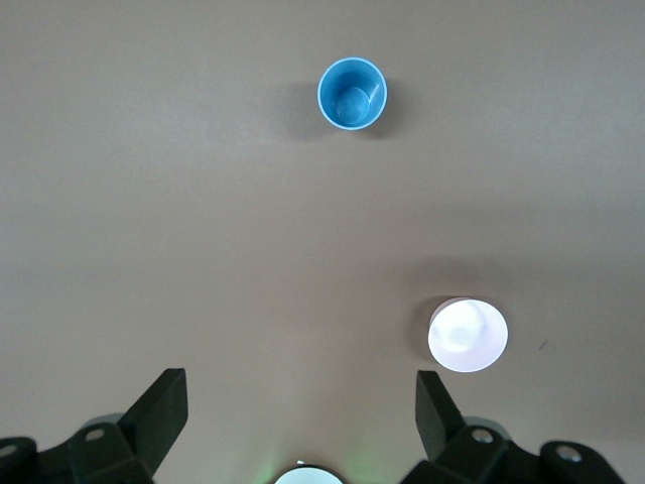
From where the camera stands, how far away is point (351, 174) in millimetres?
584

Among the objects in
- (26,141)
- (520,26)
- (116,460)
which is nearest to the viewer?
(116,460)

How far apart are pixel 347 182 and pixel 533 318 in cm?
36.7

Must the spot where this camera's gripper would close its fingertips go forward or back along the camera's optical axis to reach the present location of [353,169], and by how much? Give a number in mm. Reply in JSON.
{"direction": "forward", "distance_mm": 418}

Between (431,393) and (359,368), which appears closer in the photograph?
(431,393)

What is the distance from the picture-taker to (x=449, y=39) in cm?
53.7

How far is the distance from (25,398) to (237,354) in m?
0.405

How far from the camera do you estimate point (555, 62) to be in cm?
53.5

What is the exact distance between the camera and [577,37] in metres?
0.527

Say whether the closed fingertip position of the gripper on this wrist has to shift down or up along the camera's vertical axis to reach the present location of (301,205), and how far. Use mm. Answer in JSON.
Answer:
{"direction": "up", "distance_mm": 125}

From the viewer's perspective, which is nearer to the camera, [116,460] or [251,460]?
[116,460]

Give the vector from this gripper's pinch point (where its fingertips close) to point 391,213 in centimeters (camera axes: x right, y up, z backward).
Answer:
(11.0, 11.2, -42.9)

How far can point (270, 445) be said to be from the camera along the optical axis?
2.280 ft

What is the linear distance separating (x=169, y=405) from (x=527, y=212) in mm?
580

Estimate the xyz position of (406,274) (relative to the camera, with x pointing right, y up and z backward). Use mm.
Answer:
(127, -45, -613)

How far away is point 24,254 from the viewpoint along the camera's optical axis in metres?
0.640

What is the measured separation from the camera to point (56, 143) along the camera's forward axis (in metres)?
0.596

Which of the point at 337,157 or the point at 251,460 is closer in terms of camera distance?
the point at 337,157

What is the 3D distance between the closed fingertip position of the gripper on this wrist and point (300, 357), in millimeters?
506

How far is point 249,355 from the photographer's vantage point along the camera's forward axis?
2.159ft

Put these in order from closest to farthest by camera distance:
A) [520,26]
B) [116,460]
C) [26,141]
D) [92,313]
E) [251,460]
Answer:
[116,460], [520,26], [26,141], [92,313], [251,460]

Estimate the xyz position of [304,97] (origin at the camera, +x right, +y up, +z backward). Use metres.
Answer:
(-0.030, 0.215, -0.563)

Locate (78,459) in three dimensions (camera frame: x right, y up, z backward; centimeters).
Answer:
(-6.2, -5.4, -9.7)

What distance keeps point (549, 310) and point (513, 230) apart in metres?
0.145

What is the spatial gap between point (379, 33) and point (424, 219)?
27.1cm

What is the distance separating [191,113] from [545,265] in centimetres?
58.3

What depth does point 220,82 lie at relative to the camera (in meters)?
0.564
